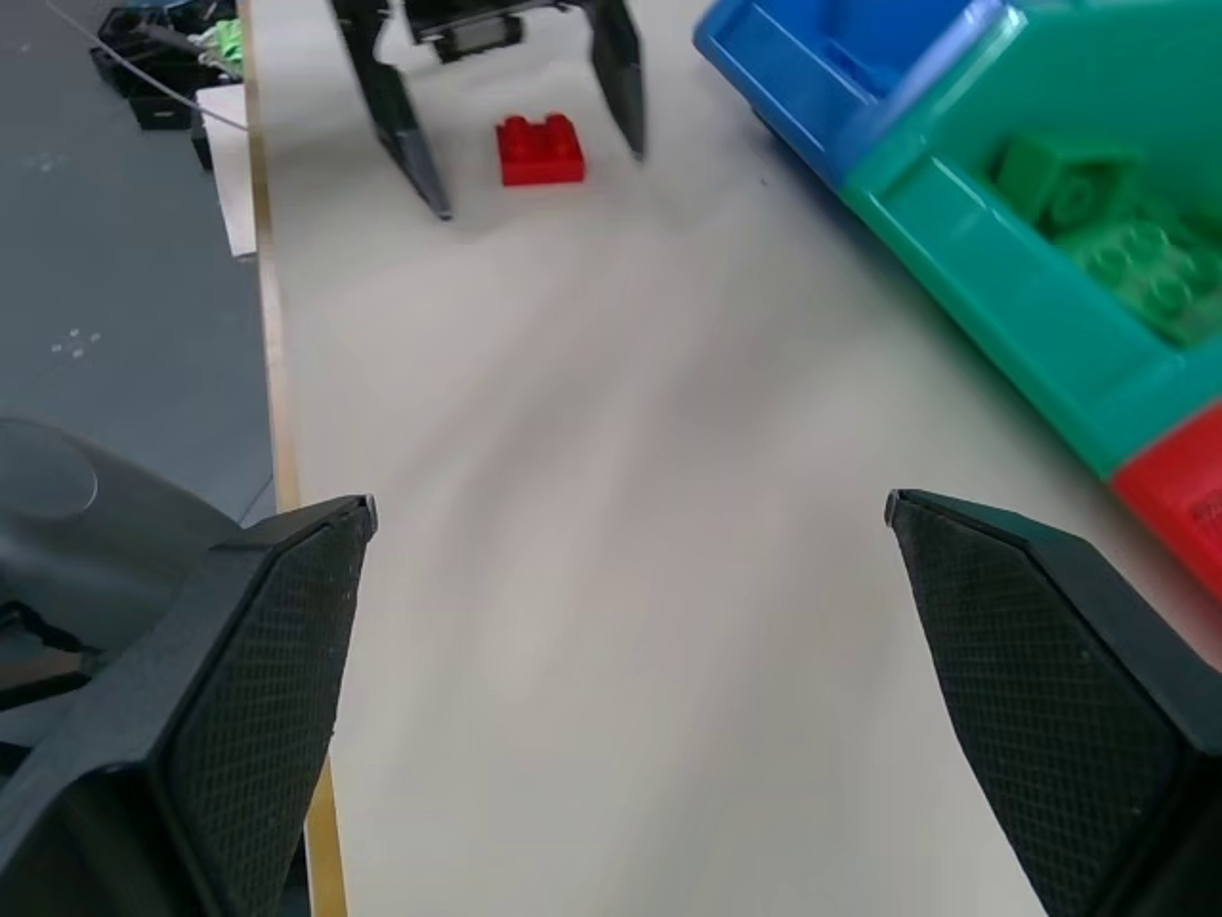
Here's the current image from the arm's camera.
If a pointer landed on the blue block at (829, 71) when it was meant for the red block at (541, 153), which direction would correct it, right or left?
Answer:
Left
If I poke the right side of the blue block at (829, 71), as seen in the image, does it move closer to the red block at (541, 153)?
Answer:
Yes
